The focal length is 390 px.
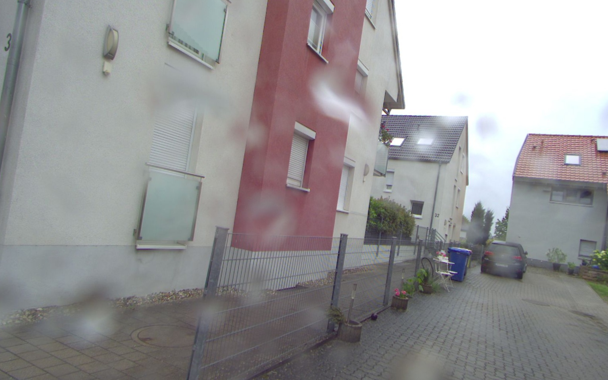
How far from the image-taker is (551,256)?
24.8 metres

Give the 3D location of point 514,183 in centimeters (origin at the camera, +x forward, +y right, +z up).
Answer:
(2667, 1471, 45)

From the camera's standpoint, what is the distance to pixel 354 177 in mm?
12084

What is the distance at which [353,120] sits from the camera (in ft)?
38.1

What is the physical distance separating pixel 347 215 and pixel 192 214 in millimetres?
6278

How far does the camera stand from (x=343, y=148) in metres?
9.98

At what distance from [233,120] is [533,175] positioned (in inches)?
990

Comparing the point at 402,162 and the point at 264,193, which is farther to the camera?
the point at 402,162

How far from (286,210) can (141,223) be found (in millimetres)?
3069

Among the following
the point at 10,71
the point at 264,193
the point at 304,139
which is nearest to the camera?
the point at 10,71

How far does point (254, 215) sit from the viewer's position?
720cm

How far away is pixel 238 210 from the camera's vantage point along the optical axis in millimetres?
7383

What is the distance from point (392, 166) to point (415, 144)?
243 centimetres

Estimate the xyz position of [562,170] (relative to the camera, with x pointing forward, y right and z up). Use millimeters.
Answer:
(25611, 17486, 1297)

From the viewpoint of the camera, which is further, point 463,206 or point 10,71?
point 463,206

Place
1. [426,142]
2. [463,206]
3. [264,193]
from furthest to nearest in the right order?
1. [463,206]
2. [426,142]
3. [264,193]

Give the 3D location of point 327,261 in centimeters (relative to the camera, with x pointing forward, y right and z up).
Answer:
(978, 59, -174)

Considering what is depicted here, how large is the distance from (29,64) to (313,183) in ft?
18.2

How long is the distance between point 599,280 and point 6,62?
2382 cm

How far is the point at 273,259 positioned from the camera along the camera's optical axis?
780 cm

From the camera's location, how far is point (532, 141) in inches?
1183

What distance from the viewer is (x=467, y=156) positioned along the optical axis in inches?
1228

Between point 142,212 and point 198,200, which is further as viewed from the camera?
point 198,200
